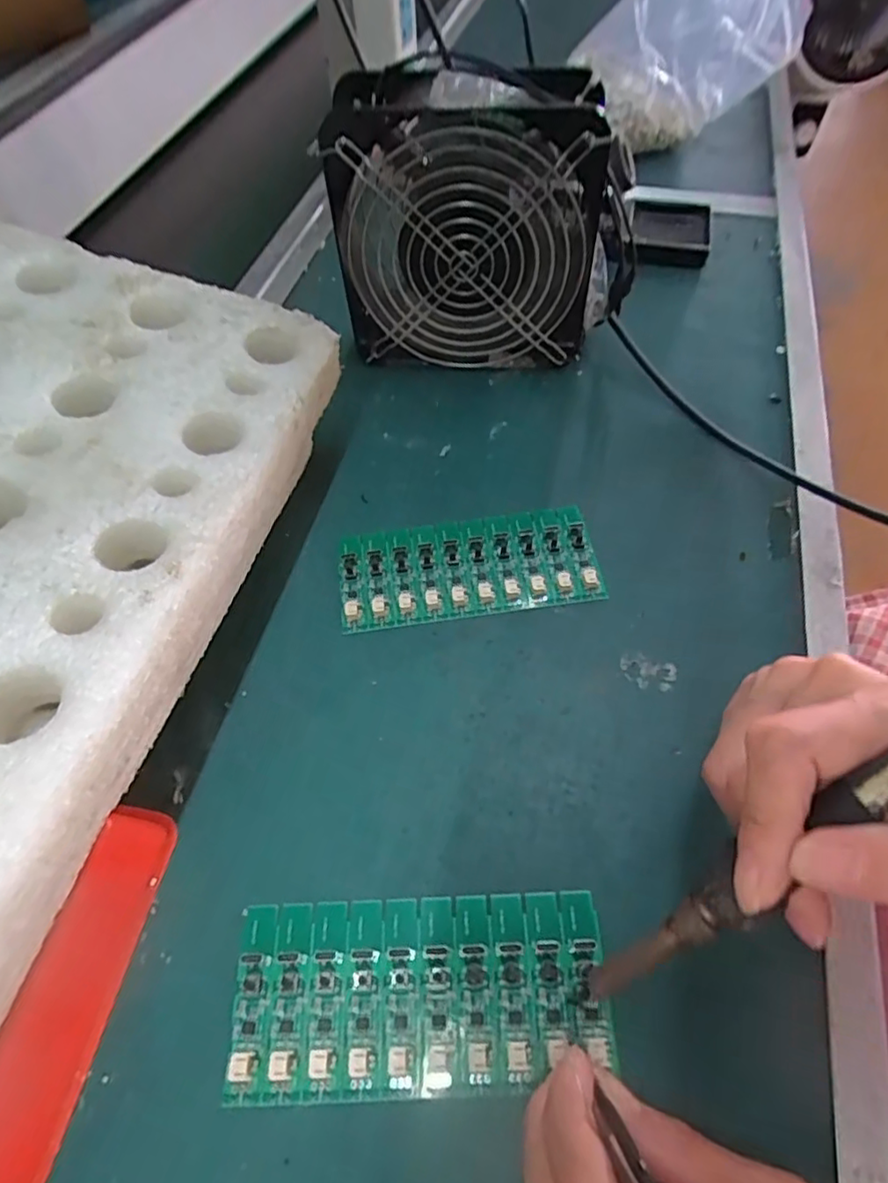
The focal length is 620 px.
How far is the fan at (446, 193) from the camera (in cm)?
38.3
